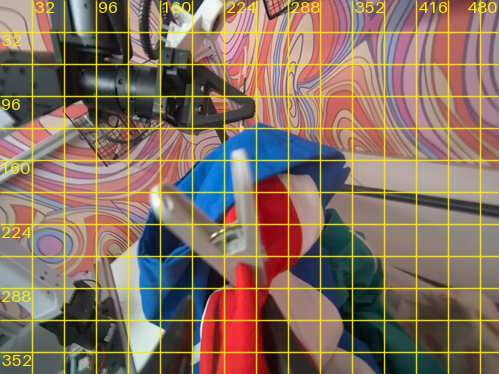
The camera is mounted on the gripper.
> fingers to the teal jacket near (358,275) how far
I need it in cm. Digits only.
21.3
